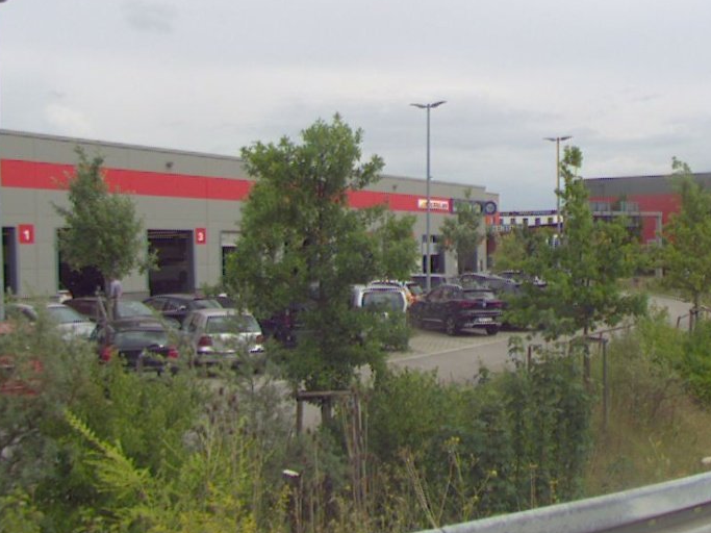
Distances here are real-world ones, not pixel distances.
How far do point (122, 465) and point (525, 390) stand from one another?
4.32 m

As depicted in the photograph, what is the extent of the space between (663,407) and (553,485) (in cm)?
692

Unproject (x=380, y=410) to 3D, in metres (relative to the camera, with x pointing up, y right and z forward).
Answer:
(-1.94, 0.36, 14.44)

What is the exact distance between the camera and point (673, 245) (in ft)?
97.3

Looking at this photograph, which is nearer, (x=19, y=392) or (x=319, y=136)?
(x=19, y=392)

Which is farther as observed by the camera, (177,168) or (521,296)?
(177,168)

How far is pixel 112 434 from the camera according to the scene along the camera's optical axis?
899 centimetres

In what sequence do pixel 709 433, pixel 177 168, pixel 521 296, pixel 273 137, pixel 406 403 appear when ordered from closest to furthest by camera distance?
1. pixel 273 137
2. pixel 406 403
3. pixel 521 296
4. pixel 709 433
5. pixel 177 168

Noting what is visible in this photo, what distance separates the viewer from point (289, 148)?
13193 millimetres

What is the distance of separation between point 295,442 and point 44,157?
102 ft

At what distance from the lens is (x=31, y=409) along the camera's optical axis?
9282mm

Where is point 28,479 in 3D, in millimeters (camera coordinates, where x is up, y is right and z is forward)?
(-1864, -2960, 9530)

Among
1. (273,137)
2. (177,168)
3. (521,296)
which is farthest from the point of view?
(177,168)

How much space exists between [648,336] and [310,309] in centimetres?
1563

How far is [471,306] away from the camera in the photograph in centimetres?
3365

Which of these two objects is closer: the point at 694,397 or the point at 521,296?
the point at 521,296

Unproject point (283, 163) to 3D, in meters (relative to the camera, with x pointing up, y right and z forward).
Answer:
(1.24, -0.88, 13.10)

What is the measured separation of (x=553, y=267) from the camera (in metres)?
21.7

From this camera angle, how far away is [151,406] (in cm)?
981

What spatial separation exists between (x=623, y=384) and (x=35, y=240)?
81.4 feet

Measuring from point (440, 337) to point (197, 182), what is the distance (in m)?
19.8

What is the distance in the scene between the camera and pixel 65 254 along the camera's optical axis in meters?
25.7

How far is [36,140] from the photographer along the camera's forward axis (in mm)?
40770
